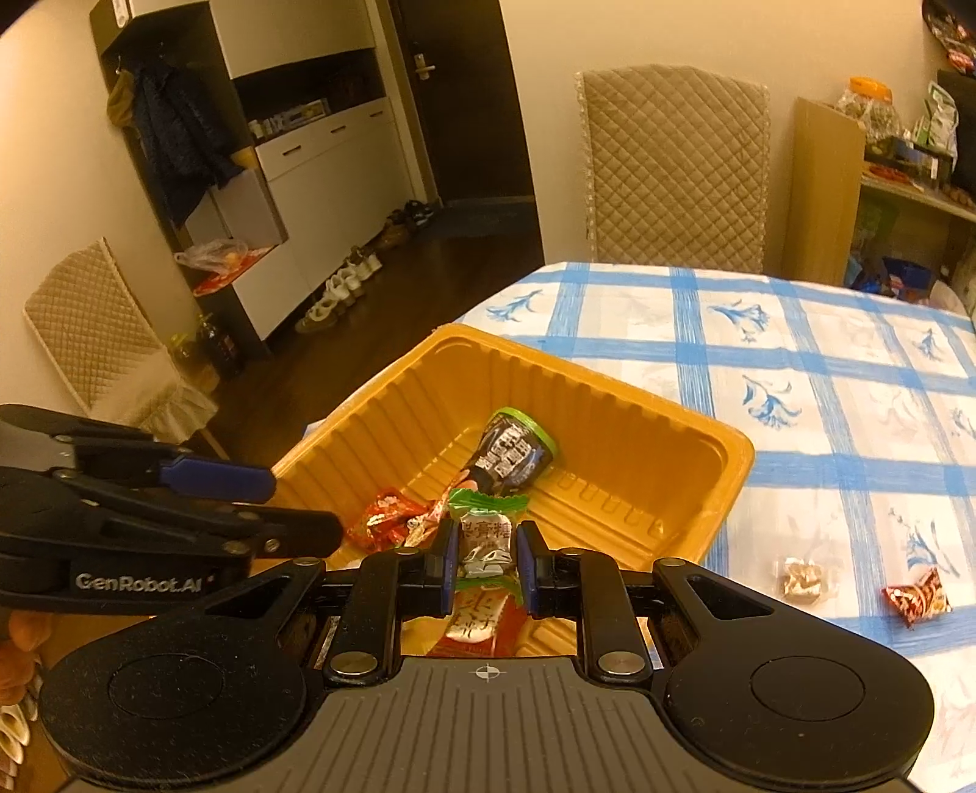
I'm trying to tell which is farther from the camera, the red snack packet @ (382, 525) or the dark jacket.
The dark jacket
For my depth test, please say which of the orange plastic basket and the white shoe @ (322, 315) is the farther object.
The white shoe
